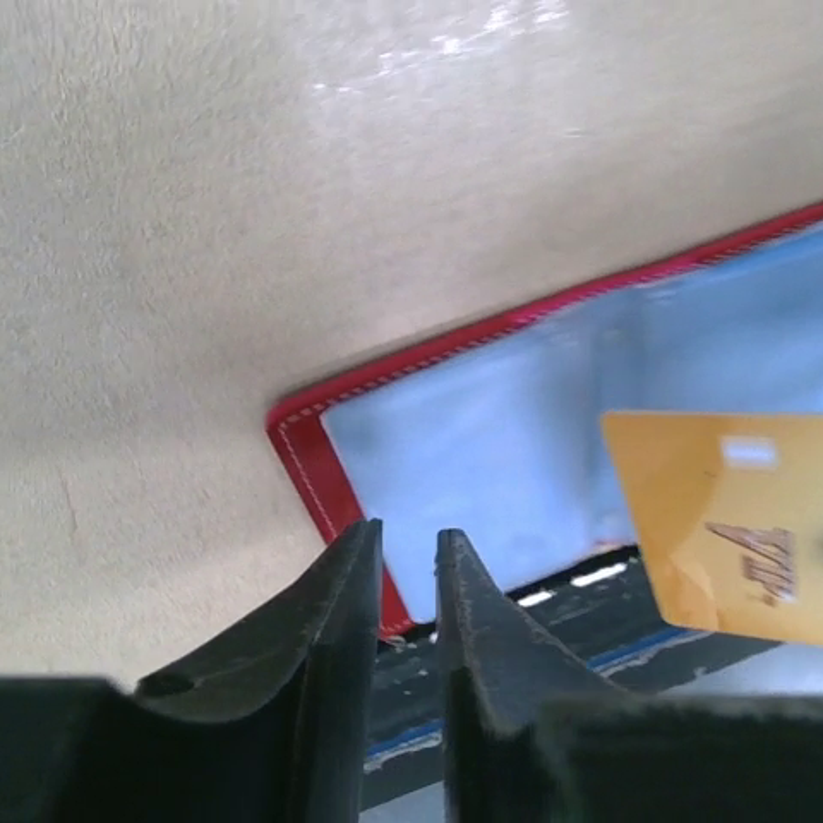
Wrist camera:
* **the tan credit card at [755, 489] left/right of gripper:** right
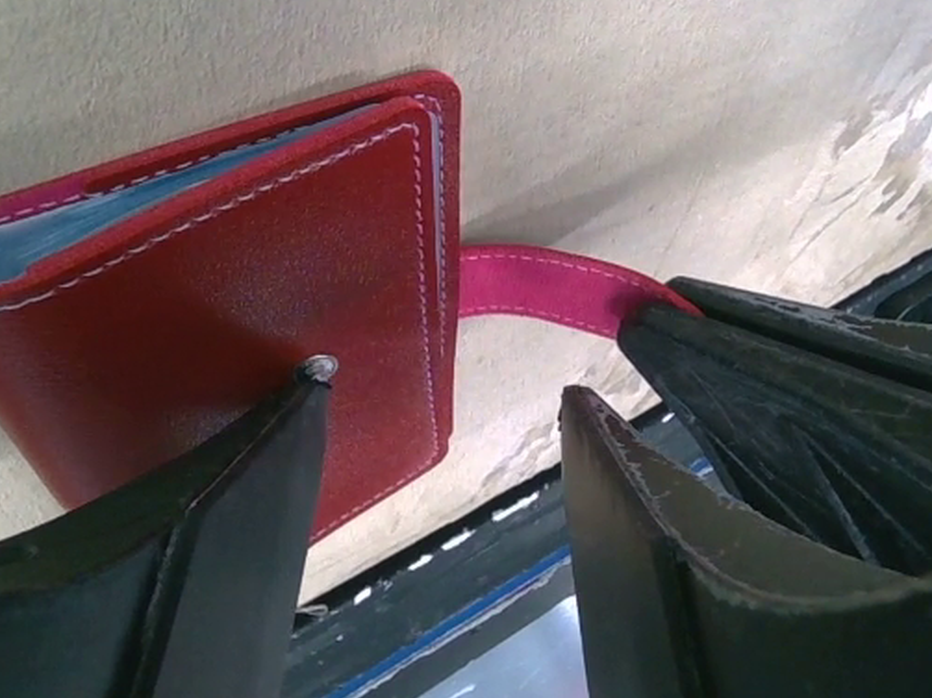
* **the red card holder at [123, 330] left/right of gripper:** left
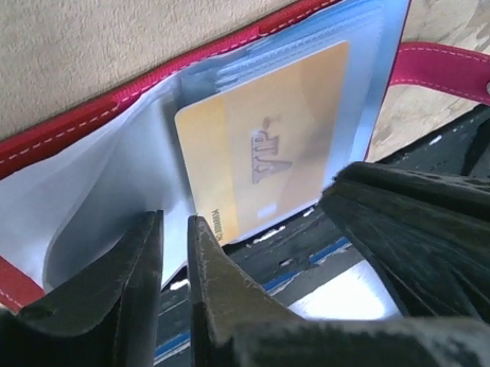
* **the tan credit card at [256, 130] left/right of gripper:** right
